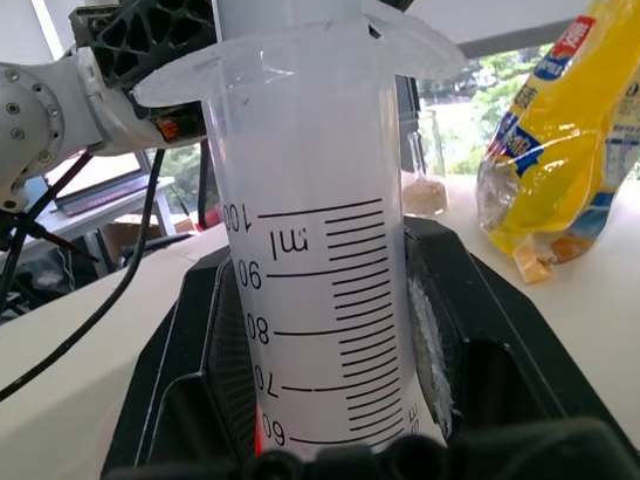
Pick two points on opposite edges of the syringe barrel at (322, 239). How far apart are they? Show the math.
Actual size ≈ 3.0 cm
Edge pixels: (231, 254), (401, 228)
Size in pixels = √((401 - 231)² + (254 - 228)²) = 172 px
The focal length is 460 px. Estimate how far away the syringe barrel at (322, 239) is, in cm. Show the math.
Depth = focal length · actual size / size in pixels = 460 · 3.0 / 172 = 8.0 cm
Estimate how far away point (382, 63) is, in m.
0.076
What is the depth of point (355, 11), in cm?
7.6
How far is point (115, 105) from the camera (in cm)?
18.6
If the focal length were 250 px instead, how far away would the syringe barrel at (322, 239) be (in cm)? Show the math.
Depth = focal length · actual size / size in pixels = 250 · 3.0 / 172 = 4.4 cm
